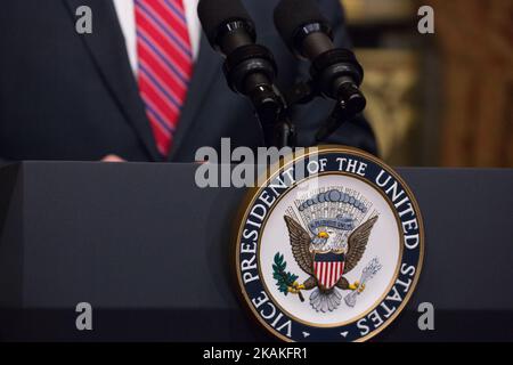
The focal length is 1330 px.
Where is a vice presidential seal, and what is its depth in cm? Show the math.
Pixel: (328, 248)
Edge pixels: (278, 337), (379, 161)
Apparent size = sqrt((379 - 278)^2 + (337 - 161)^2) = 203 px
Physical size ≈ 31.7 cm
Distance = focal length * physical size / apparent size = 1330 * 31.7 / 203 = 207.7 cm
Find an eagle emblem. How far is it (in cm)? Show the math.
Pixel: (325, 250)
Edge pixels: (310, 305), (343, 193)
Apparent size = sqrt((343 - 310)^2 + (305 - 193)^2) = 117 px
Physical size ≈ 18.2 cm
Distance = focal length * physical size / apparent size = 1330 * 18.2 / 117 = 206.9 cm
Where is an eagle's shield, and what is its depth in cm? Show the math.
Pixel: (328, 268)
Edge pixels: (324, 288), (333, 252)
Apparent size = sqrt((333 - 324)^2 + (288 - 252)^2) = 37 px
Physical size ≈ 5.7 cm
Distance = focal length * physical size / apparent size = 1330 * 5.7 / 37 = 204.9 cm
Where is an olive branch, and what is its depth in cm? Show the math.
Pixel: (285, 277)
Edge pixels: (275, 254), (301, 300)
Apparent size = sqrt((301 - 275)^2 + (300 - 254)^2) = 53 px
Physical size ≈ 8.2 cm
Distance = focal length * physical size / apparent size = 1330 * 8.2 / 53 = 205.8 cm
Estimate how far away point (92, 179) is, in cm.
205.8
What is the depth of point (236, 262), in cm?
203.7
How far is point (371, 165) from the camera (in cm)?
210.1
